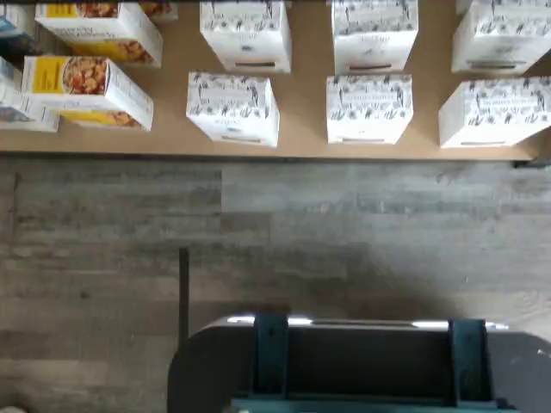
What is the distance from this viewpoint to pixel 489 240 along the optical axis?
37.79 inches

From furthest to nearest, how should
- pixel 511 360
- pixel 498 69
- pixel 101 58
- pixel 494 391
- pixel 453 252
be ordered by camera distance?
pixel 453 252
pixel 498 69
pixel 101 58
pixel 511 360
pixel 494 391

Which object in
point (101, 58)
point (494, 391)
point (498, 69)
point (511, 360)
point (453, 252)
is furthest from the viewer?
point (453, 252)

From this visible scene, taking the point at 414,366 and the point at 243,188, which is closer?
the point at 414,366

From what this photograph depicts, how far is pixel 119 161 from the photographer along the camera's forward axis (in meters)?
1.043

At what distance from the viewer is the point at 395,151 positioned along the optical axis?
3.018ft

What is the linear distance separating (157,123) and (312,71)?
0.991 ft

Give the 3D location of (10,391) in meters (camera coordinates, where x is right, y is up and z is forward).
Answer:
(-0.540, -0.349, 1.035)

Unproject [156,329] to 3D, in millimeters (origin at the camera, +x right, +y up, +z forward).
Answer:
(-246, -221, 1012)

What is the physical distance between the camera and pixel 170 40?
0.978 m

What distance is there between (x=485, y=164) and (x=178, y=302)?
2.092 feet

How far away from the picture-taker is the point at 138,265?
1.024 m

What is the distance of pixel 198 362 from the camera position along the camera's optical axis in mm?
664

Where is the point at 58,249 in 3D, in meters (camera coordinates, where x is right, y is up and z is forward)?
(-0.447, -0.068, 1.043)

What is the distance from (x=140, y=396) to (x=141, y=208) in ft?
1.190

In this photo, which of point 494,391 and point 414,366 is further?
point 414,366

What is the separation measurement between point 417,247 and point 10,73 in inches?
29.54

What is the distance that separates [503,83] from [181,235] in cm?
62.6

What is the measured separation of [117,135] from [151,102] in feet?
0.301

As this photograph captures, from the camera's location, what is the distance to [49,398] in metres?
1.025

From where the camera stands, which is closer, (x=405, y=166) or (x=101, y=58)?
(x=101, y=58)

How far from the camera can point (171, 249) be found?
3.345 ft

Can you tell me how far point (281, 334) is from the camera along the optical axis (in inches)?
24.85
